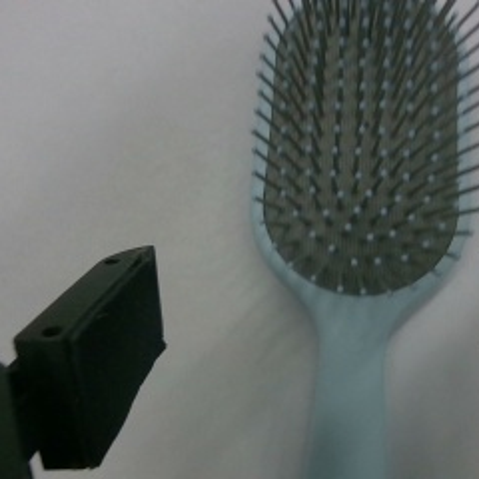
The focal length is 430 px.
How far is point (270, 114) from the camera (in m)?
0.16
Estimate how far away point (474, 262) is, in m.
0.15
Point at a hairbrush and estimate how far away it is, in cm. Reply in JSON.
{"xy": [368, 180], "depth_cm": 13.5}
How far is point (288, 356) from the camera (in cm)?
15.2
